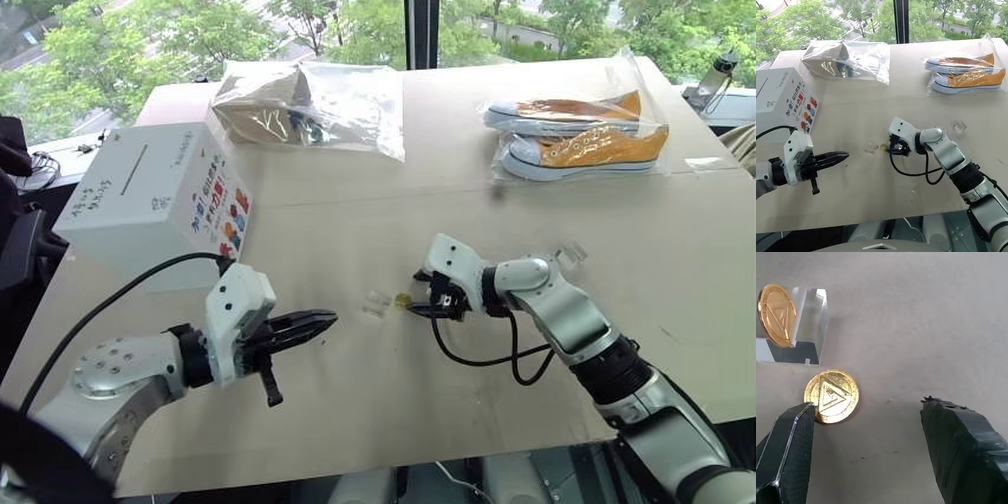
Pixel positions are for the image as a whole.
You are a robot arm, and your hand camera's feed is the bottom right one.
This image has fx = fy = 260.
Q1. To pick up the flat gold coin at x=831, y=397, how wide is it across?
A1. 19 mm

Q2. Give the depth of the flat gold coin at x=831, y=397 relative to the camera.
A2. 106 mm

